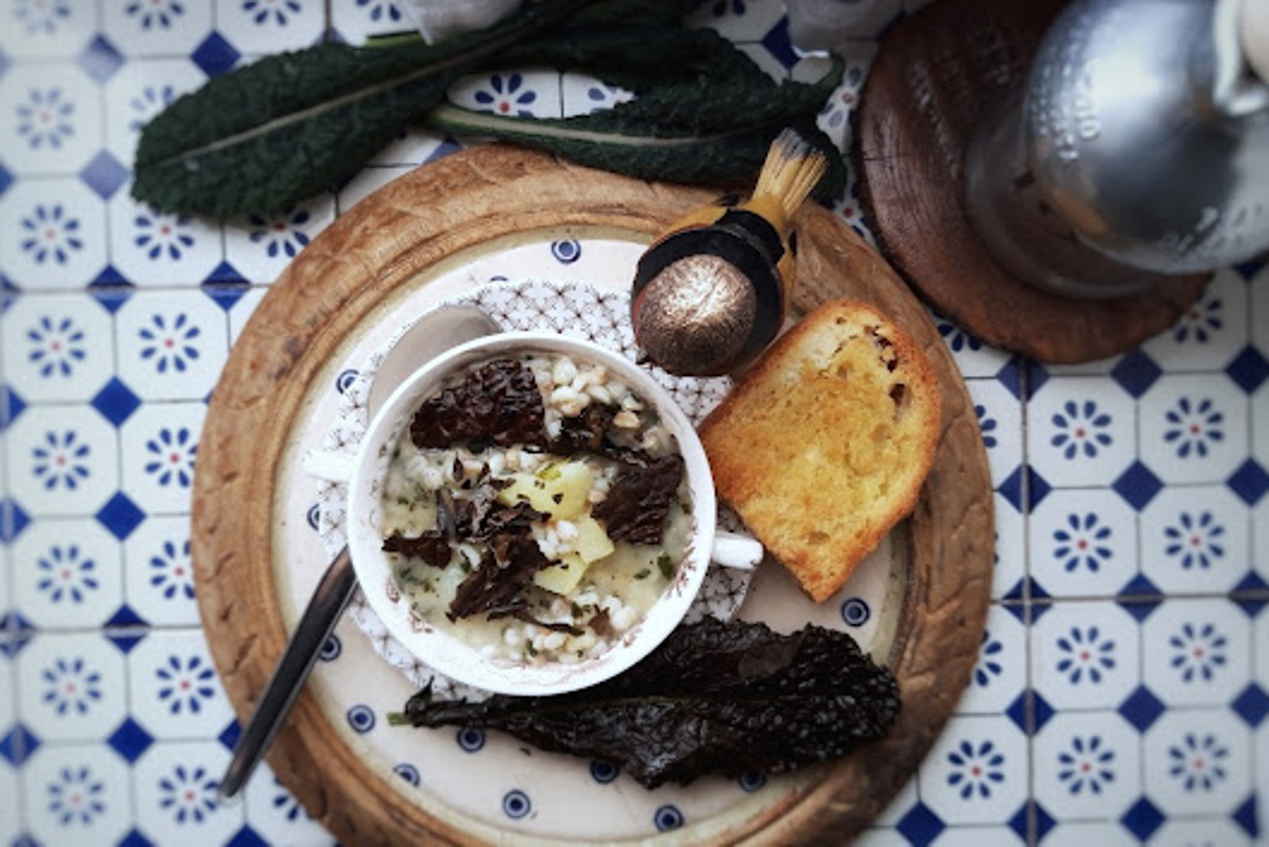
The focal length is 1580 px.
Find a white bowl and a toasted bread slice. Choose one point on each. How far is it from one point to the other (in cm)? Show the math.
White bowl: at (461, 651), depth ≈ 52.4 cm
Toasted bread slice: at (826, 440), depth ≈ 54.5 cm
Offset across the image ≈ 14.2 cm
Depth offset = 54.5 − 52.4 = 2.1 cm
Distance = √(offset across the image² + depth offset²) = √(14.2² + 2.1²) = 14.4 cm
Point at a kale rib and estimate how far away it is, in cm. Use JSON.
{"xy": [704, 706], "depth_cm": 55.2}
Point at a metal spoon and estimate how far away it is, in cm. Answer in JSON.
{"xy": [339, 569], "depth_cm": 54.1}
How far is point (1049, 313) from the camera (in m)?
0.576
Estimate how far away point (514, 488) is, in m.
0.520
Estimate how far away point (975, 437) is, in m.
0.572
